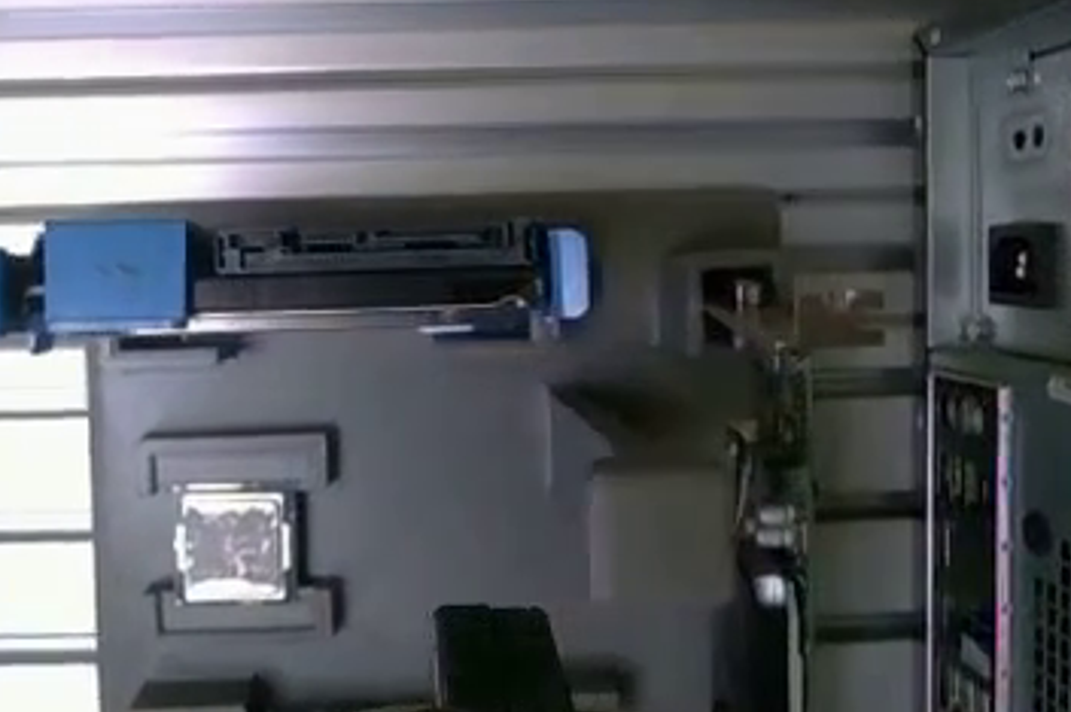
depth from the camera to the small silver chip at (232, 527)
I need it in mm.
360 millimeters
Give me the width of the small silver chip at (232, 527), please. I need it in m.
0.035 meters
